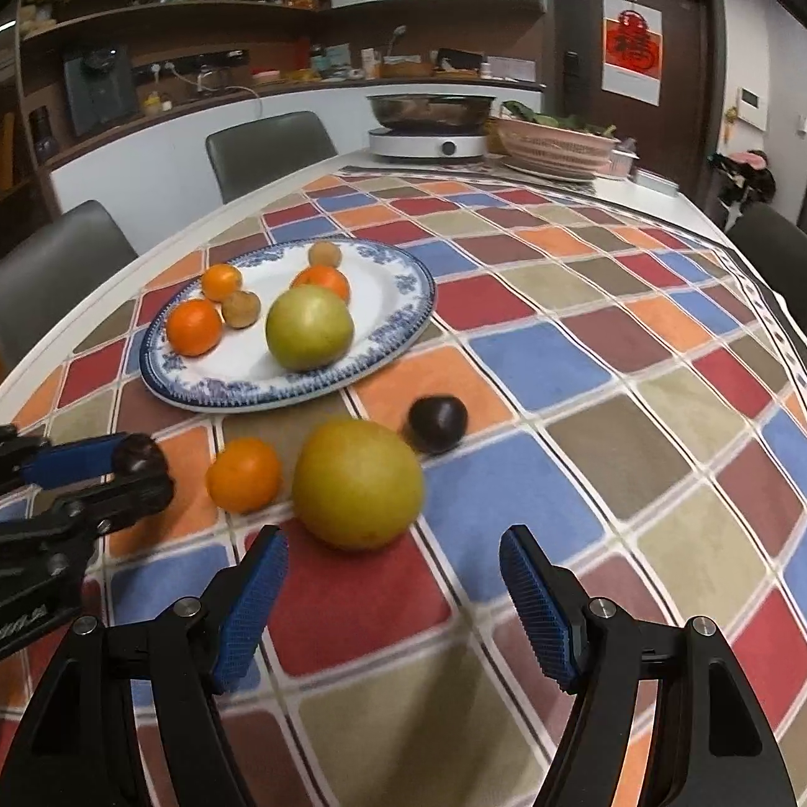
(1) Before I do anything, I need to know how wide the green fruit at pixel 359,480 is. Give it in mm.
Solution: I'd estimate 46 millimetres.
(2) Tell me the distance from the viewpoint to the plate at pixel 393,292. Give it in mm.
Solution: Maybe 255 millimetres.
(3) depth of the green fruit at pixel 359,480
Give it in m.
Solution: Approximately 0.121 metres.
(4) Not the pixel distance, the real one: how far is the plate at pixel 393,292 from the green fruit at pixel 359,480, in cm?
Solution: About 17.5 centimetres, straight-line.
